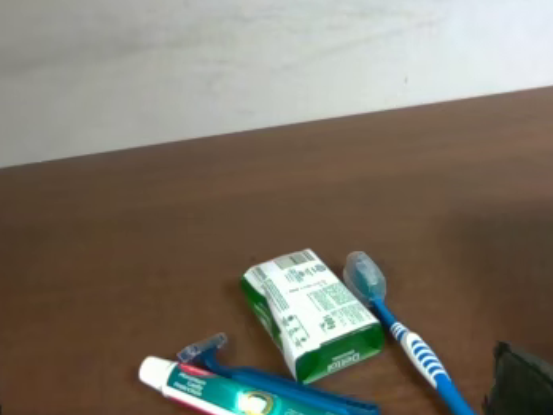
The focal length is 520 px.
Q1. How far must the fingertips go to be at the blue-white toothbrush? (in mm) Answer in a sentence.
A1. It measures 259 mm.

